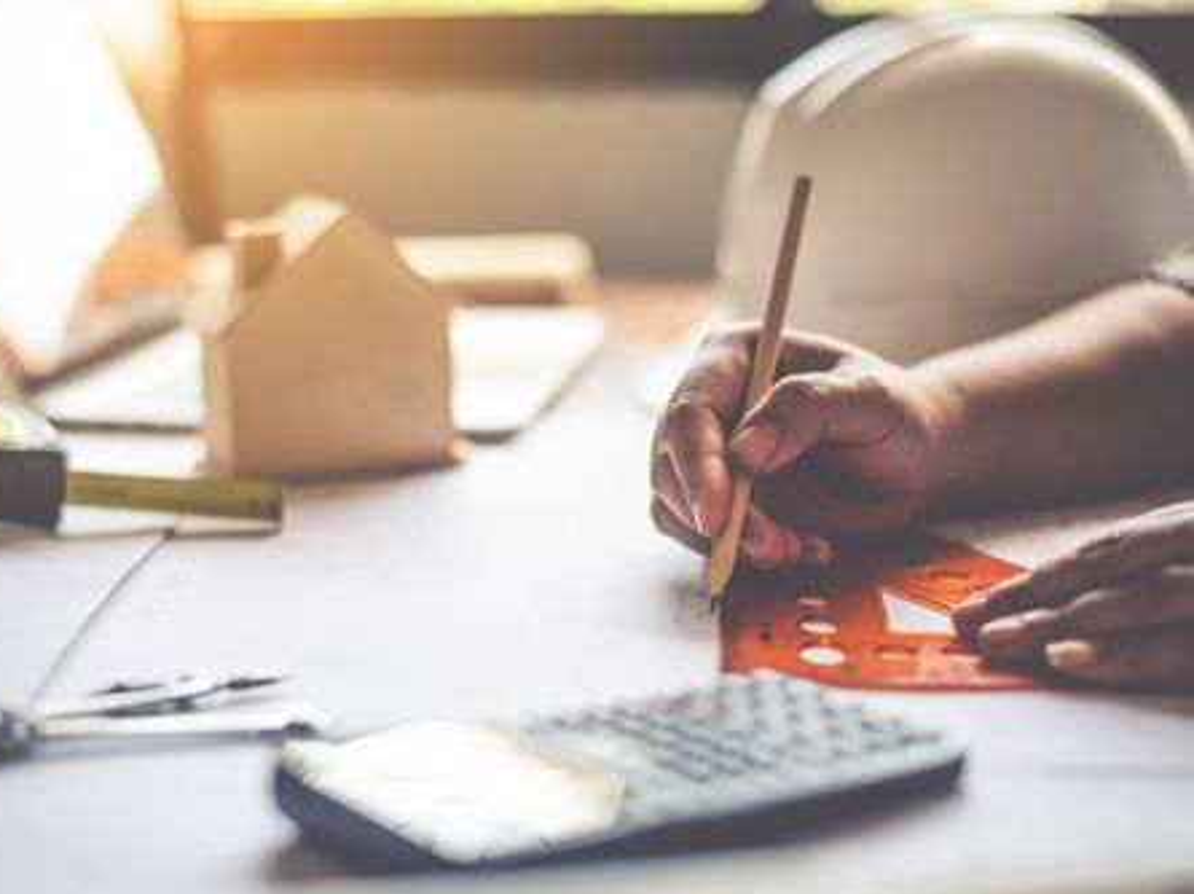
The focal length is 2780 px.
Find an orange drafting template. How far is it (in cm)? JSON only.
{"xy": [867, 618], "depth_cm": 85.6}
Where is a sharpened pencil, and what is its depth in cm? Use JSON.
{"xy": [760, 387], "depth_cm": 91.6}
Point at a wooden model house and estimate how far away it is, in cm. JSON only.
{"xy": [326, 353], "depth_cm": 103.7}
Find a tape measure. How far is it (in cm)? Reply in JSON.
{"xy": [33, 473], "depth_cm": 96.8}
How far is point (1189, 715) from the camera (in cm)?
77.3
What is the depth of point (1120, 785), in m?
0.73
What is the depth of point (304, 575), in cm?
91.2
